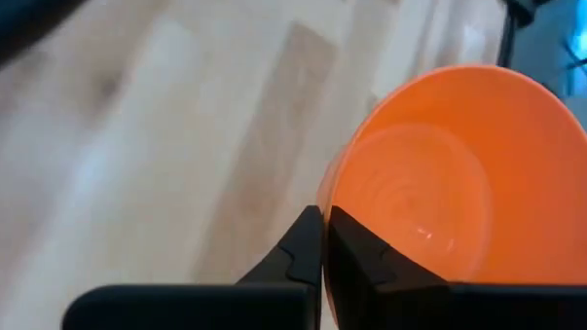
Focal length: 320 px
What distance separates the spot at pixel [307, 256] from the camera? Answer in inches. 2.7in from the camera.
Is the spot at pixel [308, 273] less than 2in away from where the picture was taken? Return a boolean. false
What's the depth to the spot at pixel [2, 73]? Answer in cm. About 18.5cm.
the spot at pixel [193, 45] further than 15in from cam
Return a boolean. false
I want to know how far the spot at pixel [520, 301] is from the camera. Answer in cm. Around 3.5cm.
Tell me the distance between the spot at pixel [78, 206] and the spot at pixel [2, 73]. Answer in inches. Looks like 3.5in.
